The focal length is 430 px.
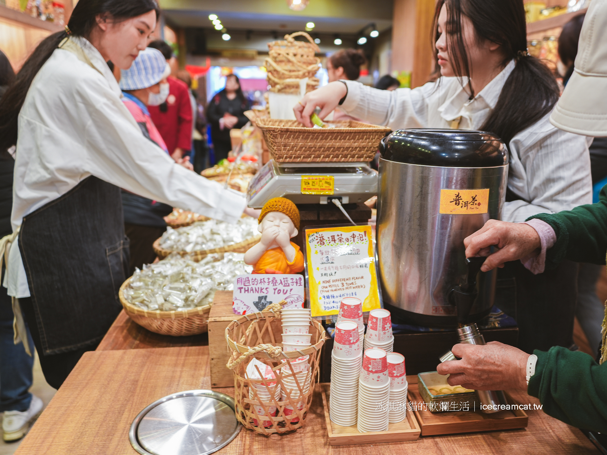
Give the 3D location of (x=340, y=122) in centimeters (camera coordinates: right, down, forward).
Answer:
(15, -42, 174)

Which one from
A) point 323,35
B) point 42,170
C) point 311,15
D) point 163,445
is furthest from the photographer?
point 323,35

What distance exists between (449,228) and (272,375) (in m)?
0.49

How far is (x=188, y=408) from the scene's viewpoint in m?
0.97

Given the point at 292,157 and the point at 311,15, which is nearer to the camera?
the point at 292,157

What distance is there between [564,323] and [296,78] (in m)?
1.53

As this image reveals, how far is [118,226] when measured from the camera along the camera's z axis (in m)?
1.75

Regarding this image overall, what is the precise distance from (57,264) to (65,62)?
0.70 metres

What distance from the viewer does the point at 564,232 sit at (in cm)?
100

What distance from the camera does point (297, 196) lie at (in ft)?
3.94

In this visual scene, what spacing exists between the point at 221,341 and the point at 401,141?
0.62m

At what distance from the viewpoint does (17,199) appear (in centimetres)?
146

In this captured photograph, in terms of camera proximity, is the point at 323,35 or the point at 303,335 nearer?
the point at 303,335

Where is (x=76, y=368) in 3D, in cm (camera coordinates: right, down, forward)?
(-59, 37, 112)

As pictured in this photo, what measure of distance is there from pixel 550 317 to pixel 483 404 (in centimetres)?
53

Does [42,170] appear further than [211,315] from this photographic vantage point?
Yes

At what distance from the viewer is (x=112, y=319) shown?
167 cm

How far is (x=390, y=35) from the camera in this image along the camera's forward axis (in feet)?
39.0

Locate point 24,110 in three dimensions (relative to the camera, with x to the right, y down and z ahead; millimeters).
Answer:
(-955, -401, 1465)

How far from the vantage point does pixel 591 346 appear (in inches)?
100

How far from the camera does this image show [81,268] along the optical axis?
1563 millimetres

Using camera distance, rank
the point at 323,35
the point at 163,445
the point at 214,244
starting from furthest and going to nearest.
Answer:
the point at 323,35, the point at 214,244, the point at 163,445

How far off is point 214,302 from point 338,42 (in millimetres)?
14636
